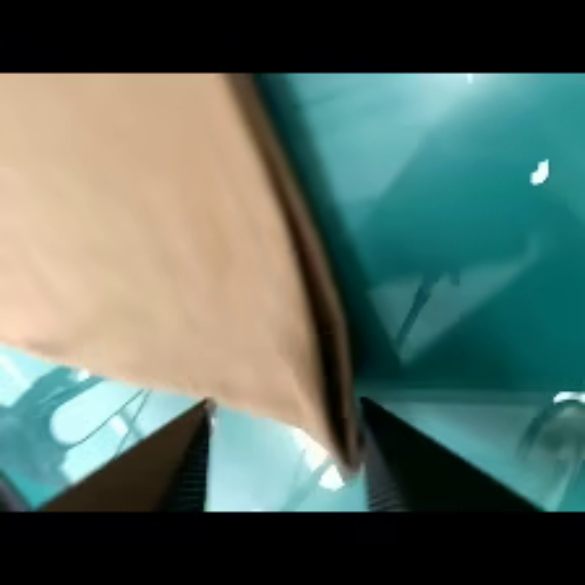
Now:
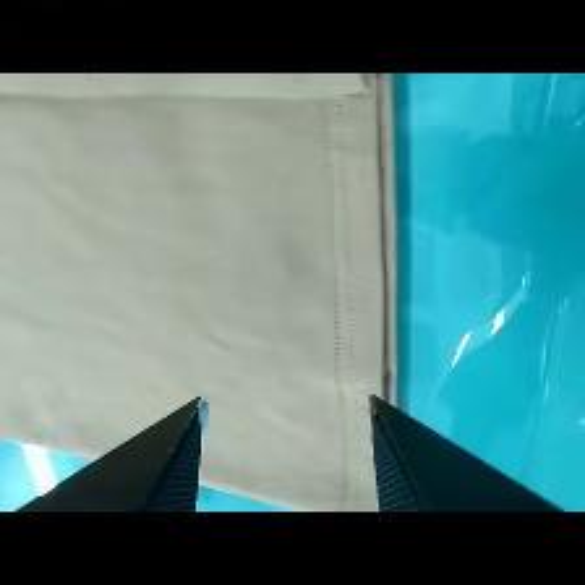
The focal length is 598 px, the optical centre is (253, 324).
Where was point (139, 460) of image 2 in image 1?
on the gripper
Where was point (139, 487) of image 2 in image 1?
on the gripper
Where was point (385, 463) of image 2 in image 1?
on the gripper
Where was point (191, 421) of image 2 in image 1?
on the gripper
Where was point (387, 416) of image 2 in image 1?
on the gripper
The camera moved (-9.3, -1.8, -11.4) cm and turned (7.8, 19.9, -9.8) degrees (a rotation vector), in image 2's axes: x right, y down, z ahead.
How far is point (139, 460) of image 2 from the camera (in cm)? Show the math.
Same point in image 1: it moves with the camera, so can't triangulate
Estimated depth ≈ 12.4 cm
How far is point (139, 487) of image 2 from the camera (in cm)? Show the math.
Same point in image 1: it moves with the camera, so can't triangulate
Estimated depth ≈ 11.5 cm
